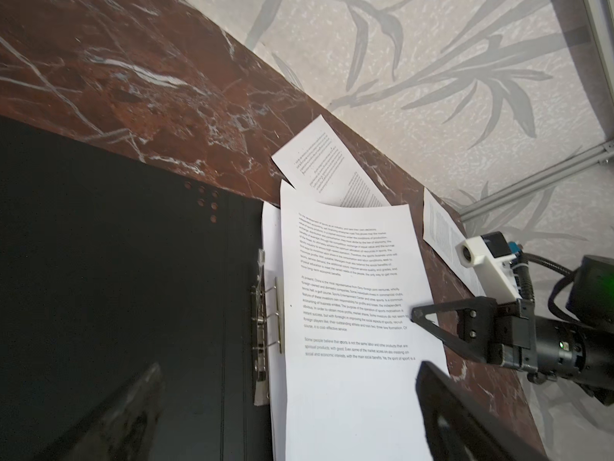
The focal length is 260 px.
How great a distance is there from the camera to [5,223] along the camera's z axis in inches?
6.33

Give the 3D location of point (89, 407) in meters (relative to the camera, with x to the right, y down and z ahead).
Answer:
(-0.140, 0.106, 0.156)

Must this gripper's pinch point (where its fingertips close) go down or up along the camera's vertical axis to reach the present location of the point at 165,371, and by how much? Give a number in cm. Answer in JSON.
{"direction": "down", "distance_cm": 5.0}

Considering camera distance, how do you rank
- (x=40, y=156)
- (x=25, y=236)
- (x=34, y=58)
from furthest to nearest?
(x=34, y=58), (x=40, y=156), (x=25, y=236)

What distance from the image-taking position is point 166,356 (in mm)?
194

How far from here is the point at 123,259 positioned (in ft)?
0.655

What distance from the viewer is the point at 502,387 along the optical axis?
580mm

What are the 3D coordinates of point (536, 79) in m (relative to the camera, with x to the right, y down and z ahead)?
(0.468, -0.289, 0.565)

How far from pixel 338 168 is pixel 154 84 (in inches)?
12.31

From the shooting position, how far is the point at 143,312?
7.66 inches

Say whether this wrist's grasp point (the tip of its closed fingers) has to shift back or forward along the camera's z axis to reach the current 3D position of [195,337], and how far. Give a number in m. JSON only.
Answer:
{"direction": "forward", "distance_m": 0.119}

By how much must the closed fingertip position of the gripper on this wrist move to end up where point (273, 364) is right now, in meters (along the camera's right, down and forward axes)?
(-0.025, 0.068, 0.151)

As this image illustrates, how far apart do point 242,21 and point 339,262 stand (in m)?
0.423

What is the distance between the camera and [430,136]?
26.22 inches

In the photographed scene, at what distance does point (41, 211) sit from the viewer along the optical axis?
6.90 inches

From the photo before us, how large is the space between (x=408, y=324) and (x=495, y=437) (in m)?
0.318

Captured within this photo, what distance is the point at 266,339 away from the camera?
0.819 feet

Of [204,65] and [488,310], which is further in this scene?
[204,65]

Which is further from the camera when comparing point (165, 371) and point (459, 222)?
point (459, 222)

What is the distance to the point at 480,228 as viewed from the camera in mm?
872

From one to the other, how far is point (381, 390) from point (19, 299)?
1.124 feet

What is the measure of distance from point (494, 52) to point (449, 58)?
0.081 metres

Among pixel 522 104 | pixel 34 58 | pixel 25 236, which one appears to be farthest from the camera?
pixel 522 104

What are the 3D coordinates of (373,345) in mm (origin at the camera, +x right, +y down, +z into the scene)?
(82, 134, 330)

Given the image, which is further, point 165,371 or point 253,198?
point 253,198

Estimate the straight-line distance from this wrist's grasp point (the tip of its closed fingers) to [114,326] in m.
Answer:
0.160

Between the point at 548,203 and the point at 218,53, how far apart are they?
90.1 cm
